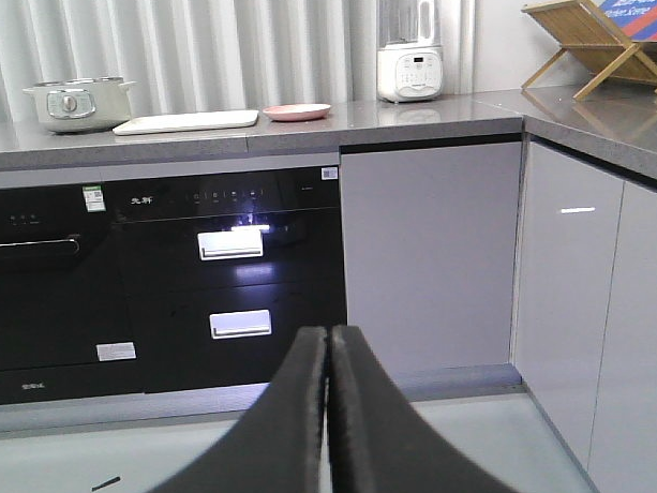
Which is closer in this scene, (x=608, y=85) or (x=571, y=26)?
(x=571, y=26)

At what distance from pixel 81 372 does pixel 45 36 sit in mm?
1118

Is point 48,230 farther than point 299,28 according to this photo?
No

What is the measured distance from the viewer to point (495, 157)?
132.3 centimetres

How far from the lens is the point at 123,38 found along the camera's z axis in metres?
1.778

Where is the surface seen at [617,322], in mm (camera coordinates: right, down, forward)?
(524, 137, 977)

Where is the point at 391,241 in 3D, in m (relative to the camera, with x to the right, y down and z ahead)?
(0.166, -0.012, 1.400)

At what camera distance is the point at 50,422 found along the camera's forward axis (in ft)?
5.152

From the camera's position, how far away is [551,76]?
1.856 meters

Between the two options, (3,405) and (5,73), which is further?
(5,73)

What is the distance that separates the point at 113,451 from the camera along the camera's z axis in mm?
1484

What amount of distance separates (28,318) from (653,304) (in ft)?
4.695

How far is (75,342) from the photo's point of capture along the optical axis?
4.799 ft

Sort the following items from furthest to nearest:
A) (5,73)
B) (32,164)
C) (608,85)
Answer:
(5,73), (608,85), (32,164)

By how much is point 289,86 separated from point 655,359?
141.8cm

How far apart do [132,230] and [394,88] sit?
2.938 ft

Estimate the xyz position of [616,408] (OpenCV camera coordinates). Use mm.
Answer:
(536, 302, 1007)

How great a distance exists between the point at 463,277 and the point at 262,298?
1.799ft

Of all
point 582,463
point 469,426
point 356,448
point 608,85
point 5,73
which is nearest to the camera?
point 356,448

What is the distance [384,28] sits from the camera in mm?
1812

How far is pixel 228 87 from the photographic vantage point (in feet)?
6.059

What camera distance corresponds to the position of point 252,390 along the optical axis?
156.6cm

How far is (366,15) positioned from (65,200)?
3.728 feet
